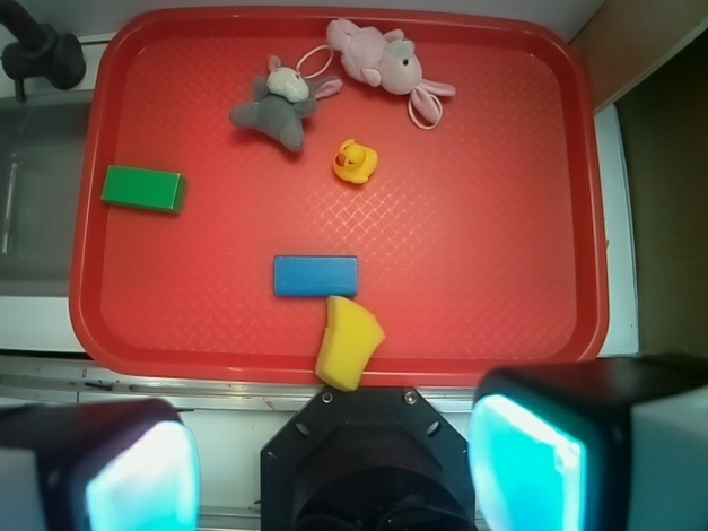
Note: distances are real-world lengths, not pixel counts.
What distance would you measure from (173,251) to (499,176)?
274mm

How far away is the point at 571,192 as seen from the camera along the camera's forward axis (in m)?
0.315

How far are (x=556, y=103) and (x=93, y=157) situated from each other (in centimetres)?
39.1

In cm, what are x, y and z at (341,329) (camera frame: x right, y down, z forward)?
(-0.9, 4.5, 26.3)

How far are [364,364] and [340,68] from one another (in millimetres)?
245

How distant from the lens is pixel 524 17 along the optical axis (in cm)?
31.1

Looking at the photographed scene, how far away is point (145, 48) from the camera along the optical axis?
1.001 feet

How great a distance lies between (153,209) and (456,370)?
268 millimetres

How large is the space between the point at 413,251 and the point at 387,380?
0.103m

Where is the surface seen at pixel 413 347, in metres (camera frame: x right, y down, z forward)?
(0.047, 0.064, 0.293)

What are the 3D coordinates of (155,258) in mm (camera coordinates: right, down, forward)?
(-159, -6, 289)

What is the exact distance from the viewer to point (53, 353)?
0.928 ft

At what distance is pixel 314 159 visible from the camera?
1.000 ft

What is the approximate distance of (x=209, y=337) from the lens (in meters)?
0.285

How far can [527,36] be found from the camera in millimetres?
315

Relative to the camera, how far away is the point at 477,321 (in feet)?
0.983

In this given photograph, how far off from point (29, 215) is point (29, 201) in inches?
0.47

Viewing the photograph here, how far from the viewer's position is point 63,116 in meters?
0.300
